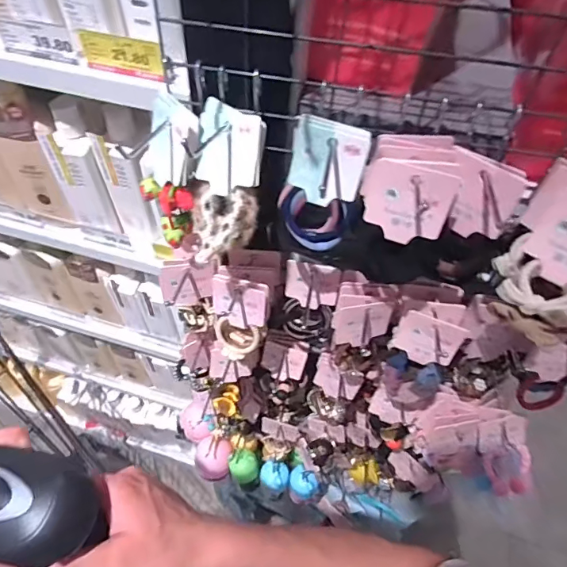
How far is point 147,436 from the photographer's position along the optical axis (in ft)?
4.593

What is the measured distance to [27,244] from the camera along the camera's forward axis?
807 millimetres

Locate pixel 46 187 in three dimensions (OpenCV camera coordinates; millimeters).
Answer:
(-358, -144, 661)

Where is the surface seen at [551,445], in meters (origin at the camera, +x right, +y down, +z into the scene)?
(1.025, 0.621, 1.721)

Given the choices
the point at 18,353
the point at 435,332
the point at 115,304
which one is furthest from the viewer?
the point at 18,353

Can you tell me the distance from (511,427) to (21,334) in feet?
3.748

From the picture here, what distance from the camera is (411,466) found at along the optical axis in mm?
623

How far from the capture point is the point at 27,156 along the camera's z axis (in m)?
0.625

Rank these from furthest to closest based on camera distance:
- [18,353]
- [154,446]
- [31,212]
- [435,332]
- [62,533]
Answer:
1. [154,446]
2. [18,353]
3. [31,212]
4. [435,332]
5. [62,533]

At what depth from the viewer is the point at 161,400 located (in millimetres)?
1221

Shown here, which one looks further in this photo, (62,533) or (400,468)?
(400,468)

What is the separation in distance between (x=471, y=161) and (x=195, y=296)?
0.942ft

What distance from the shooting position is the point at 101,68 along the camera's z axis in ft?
1.540

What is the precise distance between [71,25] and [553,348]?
1.869 feet

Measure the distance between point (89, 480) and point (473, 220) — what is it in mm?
340

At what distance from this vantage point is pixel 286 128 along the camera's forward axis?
37.2cm

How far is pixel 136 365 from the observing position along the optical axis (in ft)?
3.548

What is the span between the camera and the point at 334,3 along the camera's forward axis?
0.345 metres

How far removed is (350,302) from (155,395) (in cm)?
94.3

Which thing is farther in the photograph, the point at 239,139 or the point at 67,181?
the point at 67,181

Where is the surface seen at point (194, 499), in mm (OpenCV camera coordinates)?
(-298, 723, 1463)

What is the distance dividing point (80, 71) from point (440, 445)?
23.02 inches

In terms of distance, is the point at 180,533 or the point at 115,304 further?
the point at 115,304
